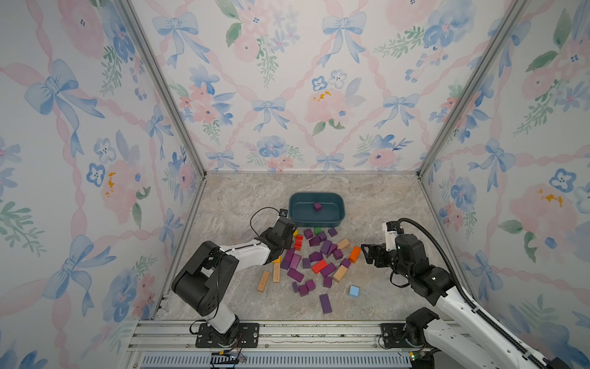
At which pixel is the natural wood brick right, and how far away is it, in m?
(344, 243), 0.963 m
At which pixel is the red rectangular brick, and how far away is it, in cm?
(317, 268), 89.9 cm
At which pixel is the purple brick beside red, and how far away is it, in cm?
(326, 271), 89.5 cm
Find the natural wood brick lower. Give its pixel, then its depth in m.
(340, 272), 0.874 m
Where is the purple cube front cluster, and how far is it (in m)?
(310, 284), 0.843 m
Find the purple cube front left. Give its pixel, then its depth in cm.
(303, 290), 83.9 cm
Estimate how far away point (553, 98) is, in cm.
61.7
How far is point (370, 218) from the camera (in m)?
1.057
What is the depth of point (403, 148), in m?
1.154
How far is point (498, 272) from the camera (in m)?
0.788
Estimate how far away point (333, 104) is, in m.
0.974
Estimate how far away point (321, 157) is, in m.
1.194
